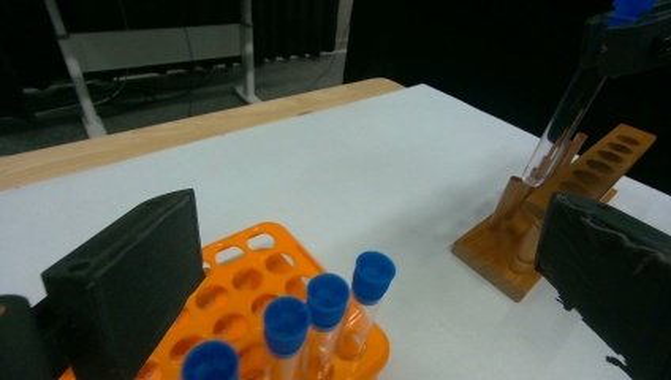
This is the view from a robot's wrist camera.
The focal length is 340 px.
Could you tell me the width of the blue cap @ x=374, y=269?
Approximately 1.5 centimetres.
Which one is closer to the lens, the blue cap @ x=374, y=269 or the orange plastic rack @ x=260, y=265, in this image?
The nearer one is the blue cap.
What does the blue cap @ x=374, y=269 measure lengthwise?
Around 2.1 centimetres long.
